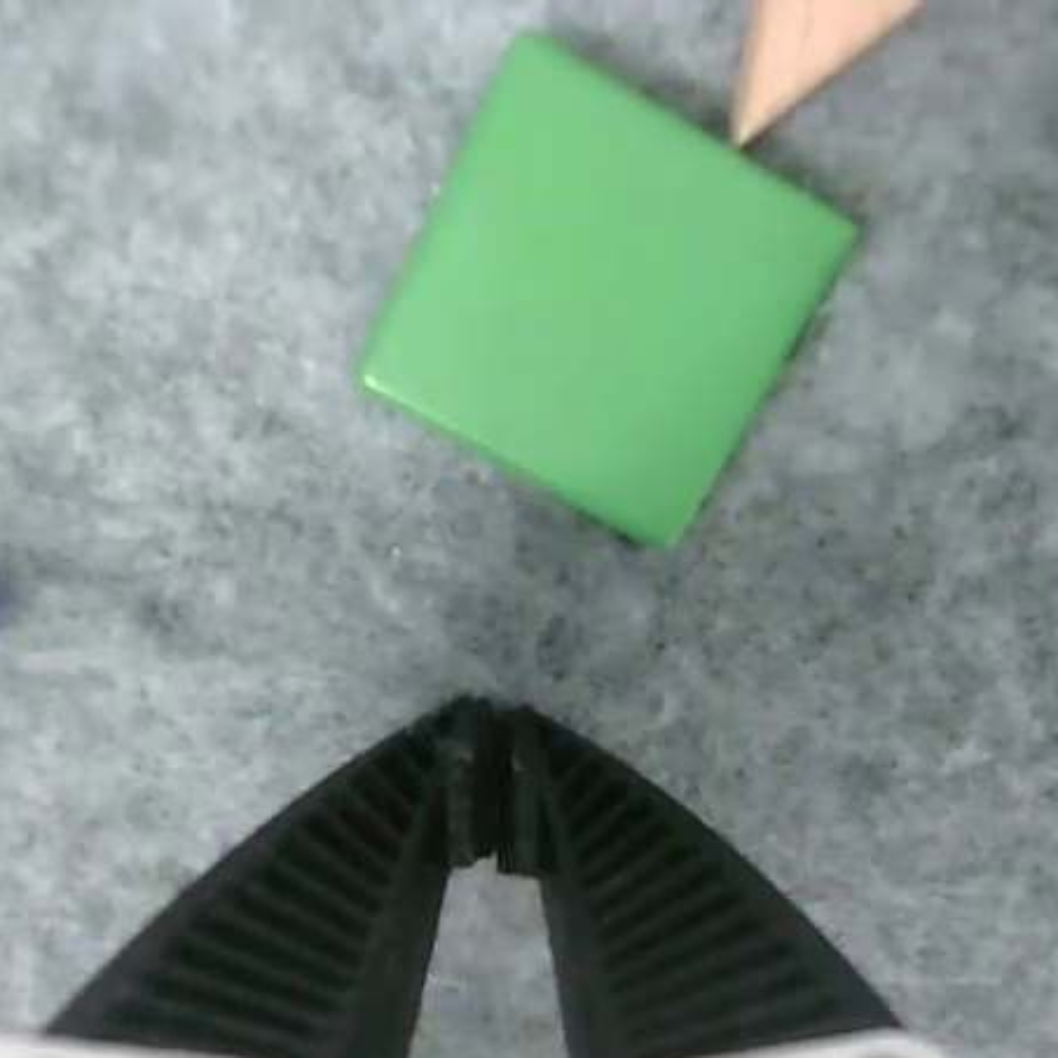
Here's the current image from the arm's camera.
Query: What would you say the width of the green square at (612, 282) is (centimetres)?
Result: About 3.5 centimetres
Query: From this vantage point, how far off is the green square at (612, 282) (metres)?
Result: About 0.095 metres
